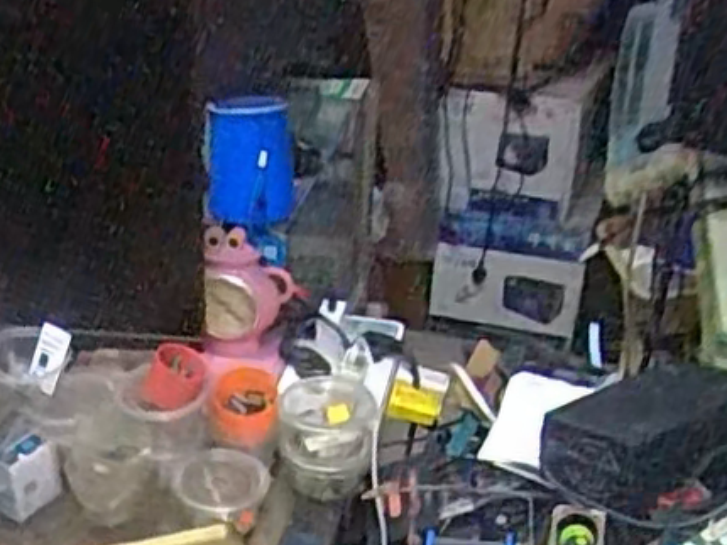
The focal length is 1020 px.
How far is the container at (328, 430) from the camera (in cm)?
86.6
